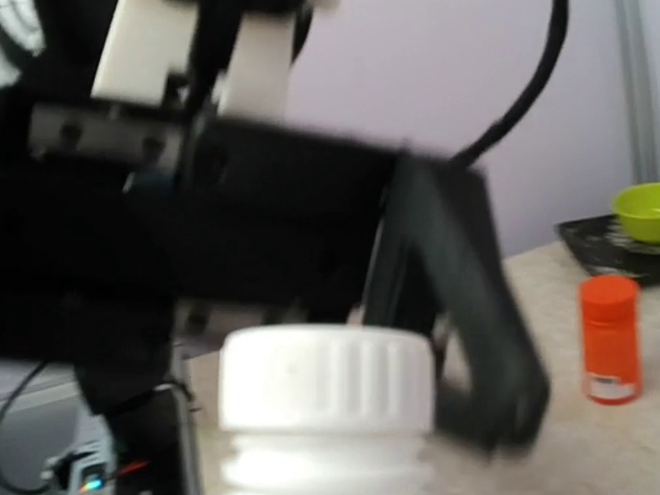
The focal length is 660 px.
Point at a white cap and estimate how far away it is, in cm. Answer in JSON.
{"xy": [290, 378], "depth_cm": 7.9}
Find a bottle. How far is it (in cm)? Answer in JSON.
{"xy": [607, 296], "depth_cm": 53.0}
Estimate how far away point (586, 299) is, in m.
0.537
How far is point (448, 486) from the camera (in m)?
0.515
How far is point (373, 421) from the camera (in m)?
0.077
